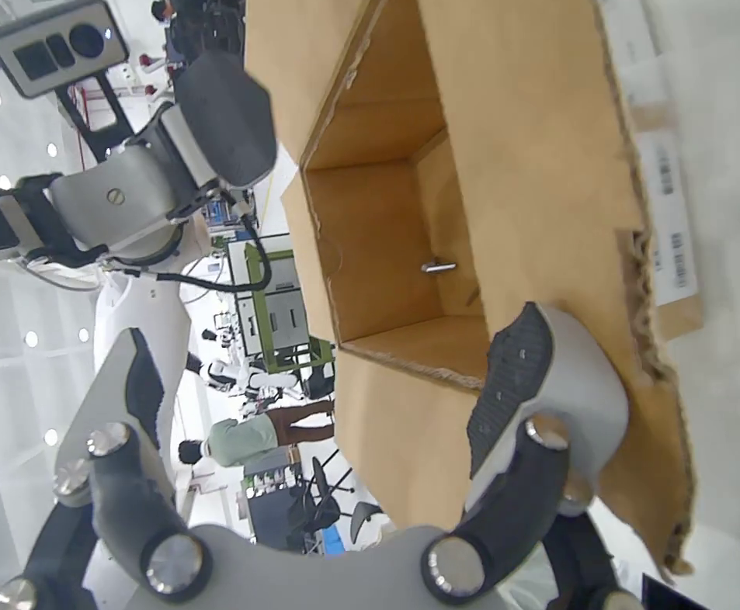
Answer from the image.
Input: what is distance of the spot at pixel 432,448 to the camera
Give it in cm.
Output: 24.7 cm
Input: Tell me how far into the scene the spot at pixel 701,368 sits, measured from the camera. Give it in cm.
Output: 24.7 cm
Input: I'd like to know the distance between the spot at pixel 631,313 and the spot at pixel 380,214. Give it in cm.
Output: 42.3 cm
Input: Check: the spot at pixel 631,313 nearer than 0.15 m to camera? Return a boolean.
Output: true
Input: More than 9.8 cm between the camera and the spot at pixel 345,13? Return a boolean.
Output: true
